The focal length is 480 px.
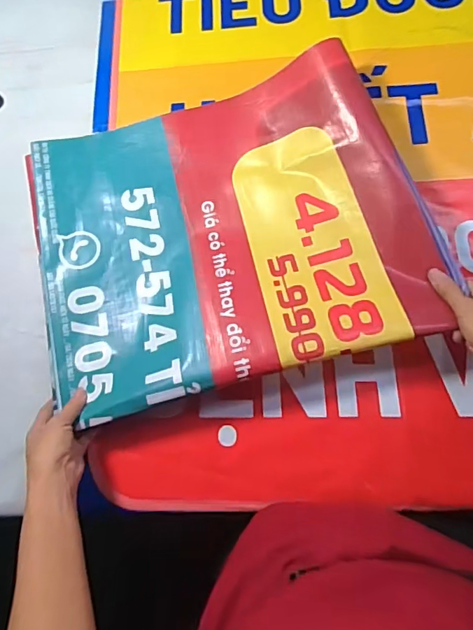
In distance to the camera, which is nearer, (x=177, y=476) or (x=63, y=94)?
(x=177, y=476)

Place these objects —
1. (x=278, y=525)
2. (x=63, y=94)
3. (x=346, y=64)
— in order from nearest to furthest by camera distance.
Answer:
(x=278, y=525) < (x=346, y=64) < (x=63, y=94)

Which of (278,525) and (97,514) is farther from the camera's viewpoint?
(97,514)

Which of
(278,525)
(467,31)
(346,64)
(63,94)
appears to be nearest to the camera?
(278,525)

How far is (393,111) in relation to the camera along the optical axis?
25.05 inches

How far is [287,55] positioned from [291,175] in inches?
8.46

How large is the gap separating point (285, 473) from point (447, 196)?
399mm

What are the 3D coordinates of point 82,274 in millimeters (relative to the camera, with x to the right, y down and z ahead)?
(-201, -54, 613)

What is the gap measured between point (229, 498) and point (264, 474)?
4.6 centimetres

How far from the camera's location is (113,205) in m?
0.635

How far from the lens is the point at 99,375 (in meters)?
0.593

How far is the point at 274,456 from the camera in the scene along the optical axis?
0.596m

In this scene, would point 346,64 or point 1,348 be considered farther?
point 1,348

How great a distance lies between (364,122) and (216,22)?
0.312 m

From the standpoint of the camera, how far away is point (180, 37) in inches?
26.64

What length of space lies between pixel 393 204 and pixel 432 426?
0.254 metres

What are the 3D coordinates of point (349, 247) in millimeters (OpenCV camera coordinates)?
(137, -84, 581)

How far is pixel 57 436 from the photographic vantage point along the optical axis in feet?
1.746

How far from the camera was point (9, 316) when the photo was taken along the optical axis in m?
0.655

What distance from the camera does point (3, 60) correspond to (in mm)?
698

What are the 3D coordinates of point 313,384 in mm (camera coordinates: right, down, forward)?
(91, 76, 602)

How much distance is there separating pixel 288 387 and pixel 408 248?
216 millimetres

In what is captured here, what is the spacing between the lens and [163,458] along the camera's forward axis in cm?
60.0
